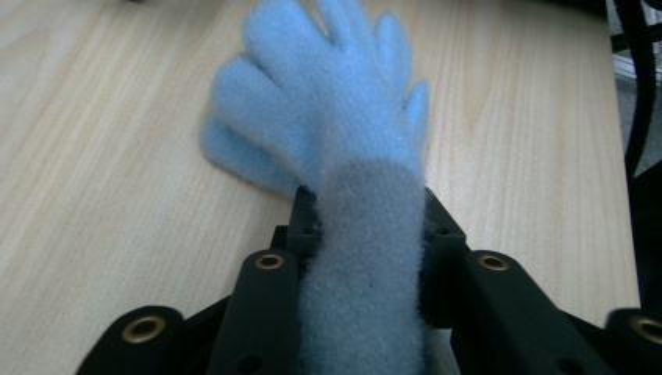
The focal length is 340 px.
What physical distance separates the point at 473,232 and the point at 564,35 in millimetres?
119

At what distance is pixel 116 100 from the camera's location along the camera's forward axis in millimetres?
122

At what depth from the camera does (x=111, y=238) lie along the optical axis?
0.105m

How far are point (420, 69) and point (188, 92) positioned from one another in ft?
0.311

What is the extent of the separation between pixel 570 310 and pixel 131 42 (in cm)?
18.9

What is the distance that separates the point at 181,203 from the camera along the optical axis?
0.365 feet

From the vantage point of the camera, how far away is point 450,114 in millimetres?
138

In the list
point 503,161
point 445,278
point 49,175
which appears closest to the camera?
point 445,278

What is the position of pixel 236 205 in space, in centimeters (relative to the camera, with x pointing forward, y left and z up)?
(11.3, 3.2, -0.6)

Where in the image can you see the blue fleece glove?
[328,117]

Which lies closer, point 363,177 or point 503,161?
point 363,177

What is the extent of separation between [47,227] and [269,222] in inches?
2.65

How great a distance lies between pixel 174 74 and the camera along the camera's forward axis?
12.9cm

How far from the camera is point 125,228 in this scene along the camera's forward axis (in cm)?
10.6

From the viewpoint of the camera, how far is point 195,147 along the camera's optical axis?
4.68 inches

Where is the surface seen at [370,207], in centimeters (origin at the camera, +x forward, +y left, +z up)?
(7.6, -0.9, -0.4)

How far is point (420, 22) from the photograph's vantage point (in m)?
0.155

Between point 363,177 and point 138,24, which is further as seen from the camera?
point 138,24
